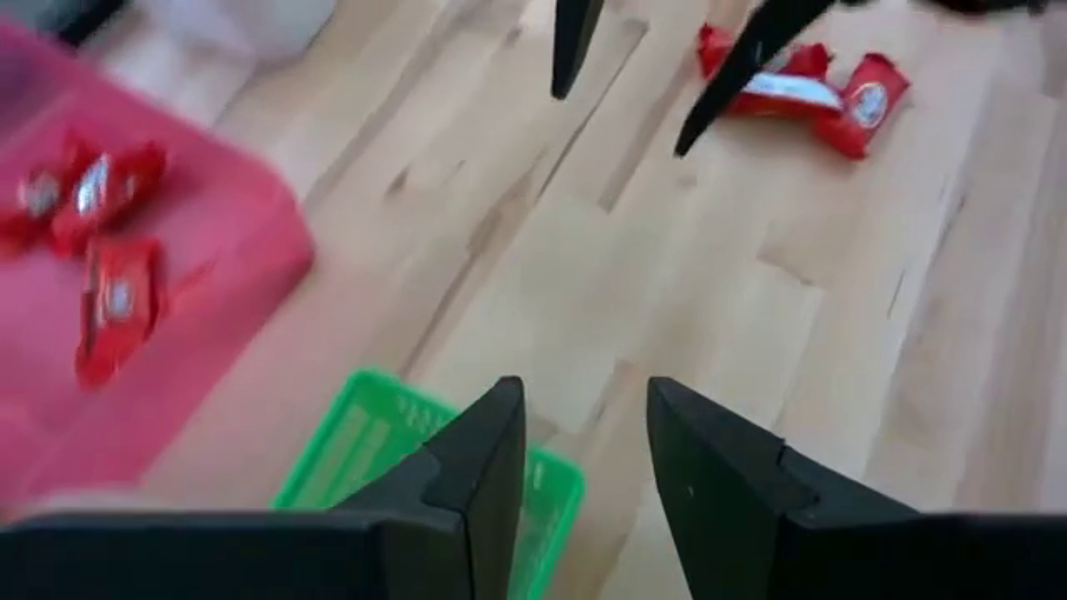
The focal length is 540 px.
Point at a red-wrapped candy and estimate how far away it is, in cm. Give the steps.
Position in the image: (876, 89)
Opposite edges: (842, 90), (884, 119)
Size in the image = sqrt((884 - 842)**2 + (119 - 90)**2) = 51 px
Real size ~ 3.2 cm
Distance = focal length * real size / size in the image = 540 * 3.2 / 51 = 33.9 cm
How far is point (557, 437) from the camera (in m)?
0.279
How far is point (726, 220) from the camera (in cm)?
32.4
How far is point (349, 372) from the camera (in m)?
0.296
